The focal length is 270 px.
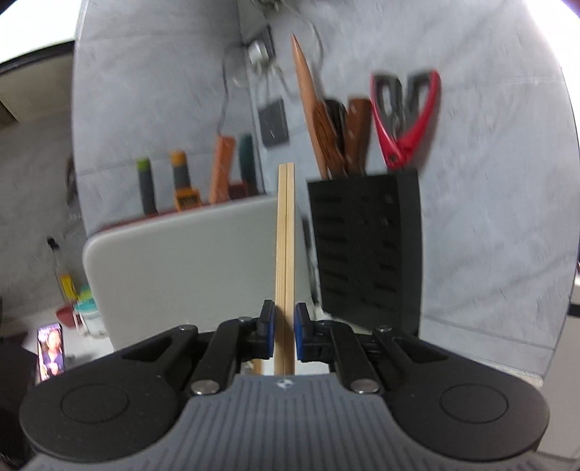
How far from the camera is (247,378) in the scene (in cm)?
5.9

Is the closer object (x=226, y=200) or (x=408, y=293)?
(x=408, y=293)

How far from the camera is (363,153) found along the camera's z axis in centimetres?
36.4

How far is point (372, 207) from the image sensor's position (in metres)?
0.32

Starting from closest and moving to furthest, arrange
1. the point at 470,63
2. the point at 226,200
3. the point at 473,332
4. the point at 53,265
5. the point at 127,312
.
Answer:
the point at 470,63, the point at 473,332, the point at 127,312, the point at 226,200, the point at 53,265

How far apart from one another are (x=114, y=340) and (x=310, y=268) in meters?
0.37

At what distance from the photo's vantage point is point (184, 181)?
0.41 m

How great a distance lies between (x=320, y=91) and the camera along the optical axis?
39.2cm

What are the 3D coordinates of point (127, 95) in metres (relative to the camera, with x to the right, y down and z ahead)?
(-0.310, -0.290, 0.403)

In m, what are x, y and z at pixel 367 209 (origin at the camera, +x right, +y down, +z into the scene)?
(0.102, -0.043, 0.328)

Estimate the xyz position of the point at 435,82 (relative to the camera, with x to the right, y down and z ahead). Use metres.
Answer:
(0.172, -0.187, 0.236)

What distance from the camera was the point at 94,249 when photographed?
29.3cm

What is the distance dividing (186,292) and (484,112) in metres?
0.45

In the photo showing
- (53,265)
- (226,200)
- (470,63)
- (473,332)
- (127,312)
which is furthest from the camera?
(53,265)

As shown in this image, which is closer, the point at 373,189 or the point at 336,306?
the point at 373,189

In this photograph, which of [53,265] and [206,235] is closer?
[206,235]

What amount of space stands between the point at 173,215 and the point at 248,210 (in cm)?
11.9

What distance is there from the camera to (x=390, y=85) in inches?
11.29

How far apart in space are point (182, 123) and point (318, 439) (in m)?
0.56

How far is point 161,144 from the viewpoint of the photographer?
0.46 m

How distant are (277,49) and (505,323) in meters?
0.60

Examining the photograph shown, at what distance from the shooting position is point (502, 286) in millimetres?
240

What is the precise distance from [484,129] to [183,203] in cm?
42.8
